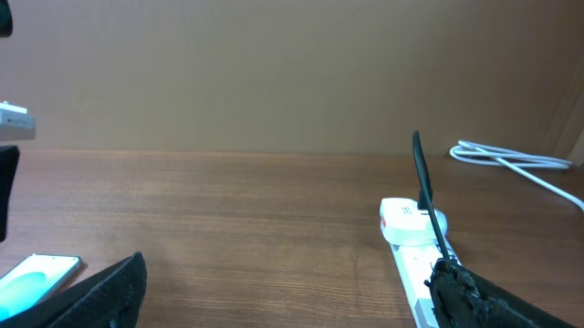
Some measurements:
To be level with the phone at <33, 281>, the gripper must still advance 16.0 cm.
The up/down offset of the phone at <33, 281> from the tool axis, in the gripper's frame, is 17.4 cm down.
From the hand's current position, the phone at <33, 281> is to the left.
